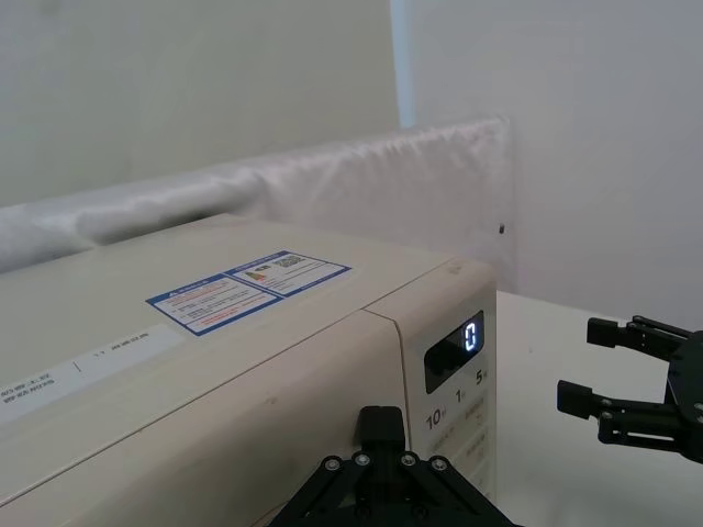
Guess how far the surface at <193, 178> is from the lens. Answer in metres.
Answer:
0.416 m.
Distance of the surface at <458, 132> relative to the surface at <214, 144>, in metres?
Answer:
0.378 m.
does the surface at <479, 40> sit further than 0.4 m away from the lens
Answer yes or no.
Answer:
Yes.
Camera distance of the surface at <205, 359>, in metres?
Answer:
0.163 m.
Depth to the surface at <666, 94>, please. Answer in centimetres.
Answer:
64.1 cm.
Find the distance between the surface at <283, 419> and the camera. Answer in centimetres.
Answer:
14.4 cm.
